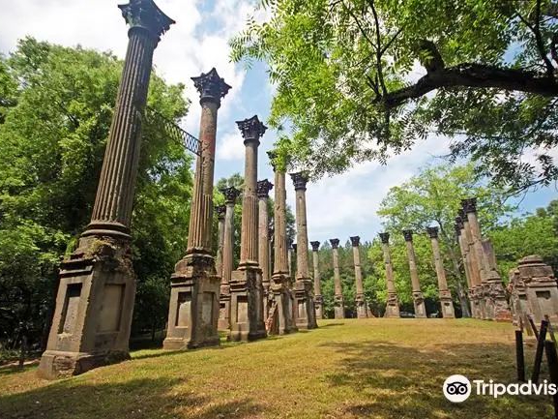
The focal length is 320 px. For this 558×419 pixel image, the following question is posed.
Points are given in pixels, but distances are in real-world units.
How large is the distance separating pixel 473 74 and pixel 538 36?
762mm

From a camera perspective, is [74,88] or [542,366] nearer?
[542,366]

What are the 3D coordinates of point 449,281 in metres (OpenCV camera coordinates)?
(18.70, 7.86, 34.50)

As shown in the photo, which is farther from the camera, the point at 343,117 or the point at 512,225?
the point at 512,225

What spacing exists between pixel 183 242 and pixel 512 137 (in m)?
16.0

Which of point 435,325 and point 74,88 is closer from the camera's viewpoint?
point 74,88

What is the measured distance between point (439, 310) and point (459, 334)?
1538 inches

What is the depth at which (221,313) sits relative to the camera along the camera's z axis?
22.4 meters

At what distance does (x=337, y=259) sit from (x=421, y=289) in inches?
382

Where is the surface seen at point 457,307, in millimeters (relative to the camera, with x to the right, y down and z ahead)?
(22978, 12546, 40322)

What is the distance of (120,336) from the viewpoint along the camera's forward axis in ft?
24.7

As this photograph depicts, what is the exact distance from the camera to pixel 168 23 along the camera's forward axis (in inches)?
402

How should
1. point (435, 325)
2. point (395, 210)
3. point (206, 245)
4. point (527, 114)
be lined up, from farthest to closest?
point (395, 210) → point (435, 325) → point (206, 245) → point (527, 114)

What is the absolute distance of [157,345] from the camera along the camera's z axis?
1452 cm

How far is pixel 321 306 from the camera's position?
3709 cm

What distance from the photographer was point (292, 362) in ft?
22.7

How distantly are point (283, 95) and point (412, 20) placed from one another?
329 cm

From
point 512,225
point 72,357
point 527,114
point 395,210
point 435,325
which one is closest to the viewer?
point 527,114

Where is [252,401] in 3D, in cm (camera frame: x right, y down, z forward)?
(-35, 255, 424)

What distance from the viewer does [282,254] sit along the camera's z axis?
1736 cm

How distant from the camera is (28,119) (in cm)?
1223

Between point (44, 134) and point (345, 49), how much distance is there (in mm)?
11920

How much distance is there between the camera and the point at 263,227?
61.1ft
